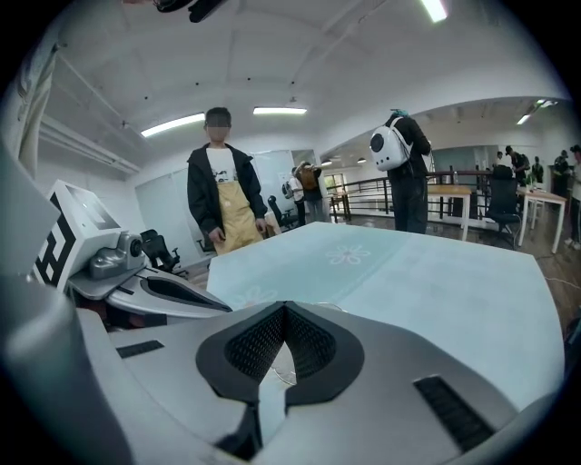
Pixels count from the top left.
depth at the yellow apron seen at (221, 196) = 81 centimeters.
